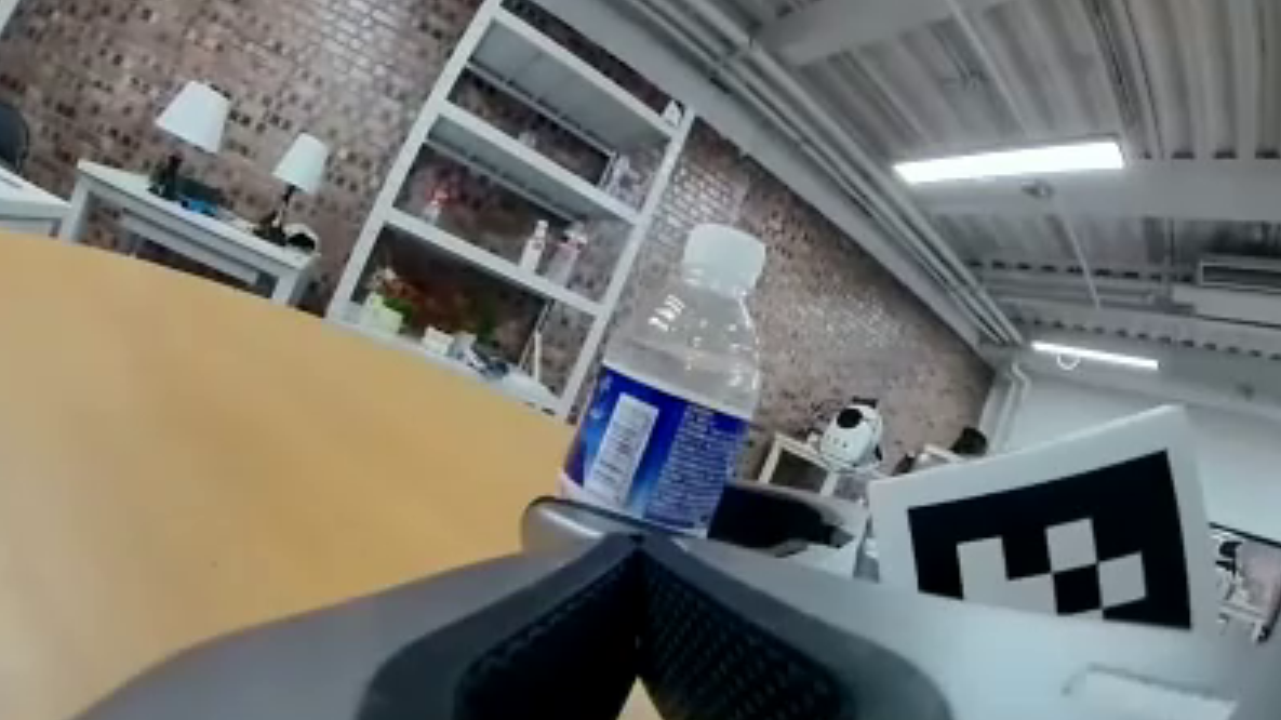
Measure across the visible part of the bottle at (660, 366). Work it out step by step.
Real size: about 5.8 cm
Endpoints: (607, 347), (753, 401)
Size in the image = sqrt((753 - 607)^2 + (401 - 347)^2) = 156 px
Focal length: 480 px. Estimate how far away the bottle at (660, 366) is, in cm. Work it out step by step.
Distance = focal length * real size / size in the image = 480 * 5.8 / 156 = 17.8 cm
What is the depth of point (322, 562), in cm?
24.7
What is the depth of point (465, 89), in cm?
224.2
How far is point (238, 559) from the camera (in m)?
0.21
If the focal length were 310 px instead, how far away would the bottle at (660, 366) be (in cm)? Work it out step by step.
Distance = focal length * real size / size in the image = 310 * 5.8 / 156 = 11.5 cm
